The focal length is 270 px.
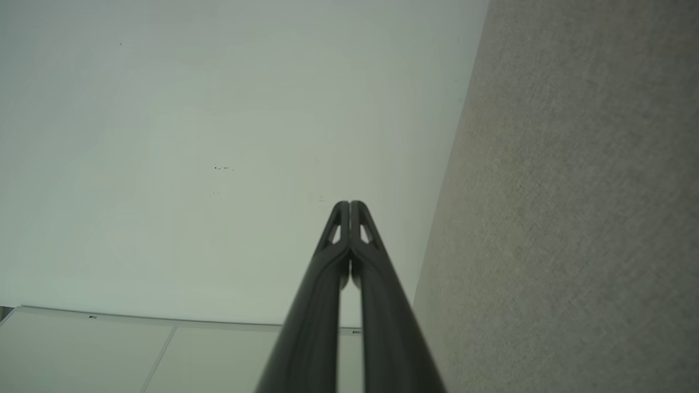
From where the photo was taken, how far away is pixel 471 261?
30.3 centimetres

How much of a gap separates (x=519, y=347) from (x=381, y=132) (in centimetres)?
46.8

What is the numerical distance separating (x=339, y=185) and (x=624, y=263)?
22.80 inches

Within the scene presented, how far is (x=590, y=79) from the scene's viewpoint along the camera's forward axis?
0.151 metres

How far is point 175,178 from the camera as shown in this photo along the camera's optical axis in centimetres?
69.4

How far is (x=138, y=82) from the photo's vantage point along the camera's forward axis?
554 mm

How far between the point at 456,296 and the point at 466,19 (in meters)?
0.462

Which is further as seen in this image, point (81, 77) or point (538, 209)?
point (81, 77)

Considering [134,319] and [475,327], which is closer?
[475,327]

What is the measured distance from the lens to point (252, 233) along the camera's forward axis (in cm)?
80.2

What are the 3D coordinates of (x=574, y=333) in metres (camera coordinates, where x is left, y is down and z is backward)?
(-0.144, 0.090, -0.162)

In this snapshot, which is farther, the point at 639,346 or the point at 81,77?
the point at 81,77

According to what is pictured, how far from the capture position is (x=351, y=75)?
0.528m

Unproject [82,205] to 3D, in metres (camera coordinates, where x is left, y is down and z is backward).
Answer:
(0.796, 0.039, -0.758)

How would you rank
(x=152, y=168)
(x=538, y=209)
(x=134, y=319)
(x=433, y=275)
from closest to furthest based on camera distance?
(x=538, y=209), (x=433, y=275), (x=152, y=168), (x=134, y=319)

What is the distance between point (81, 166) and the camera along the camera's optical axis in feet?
2.238

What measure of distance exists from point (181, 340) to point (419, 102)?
41.73 inches

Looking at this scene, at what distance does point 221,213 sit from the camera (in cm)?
75.7

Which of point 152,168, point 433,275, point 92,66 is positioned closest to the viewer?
point 433,275

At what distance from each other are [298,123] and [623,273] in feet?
1.843

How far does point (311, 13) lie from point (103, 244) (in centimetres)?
98.0

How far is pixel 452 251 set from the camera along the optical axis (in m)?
0.361

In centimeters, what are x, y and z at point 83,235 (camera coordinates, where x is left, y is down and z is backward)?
(87.0, 14.1, -83.3)
